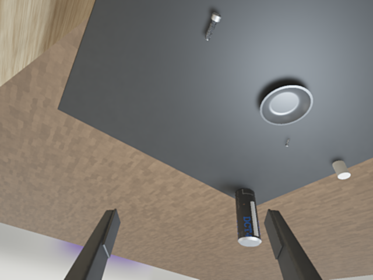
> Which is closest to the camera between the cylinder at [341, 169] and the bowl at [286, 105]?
the bowl
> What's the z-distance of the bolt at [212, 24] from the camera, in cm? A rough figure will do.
~29 centimeters
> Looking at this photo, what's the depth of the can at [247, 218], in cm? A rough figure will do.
~52 centimeters
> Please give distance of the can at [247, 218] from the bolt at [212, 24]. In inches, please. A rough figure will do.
~17 inches
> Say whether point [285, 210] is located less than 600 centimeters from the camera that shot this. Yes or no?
yes
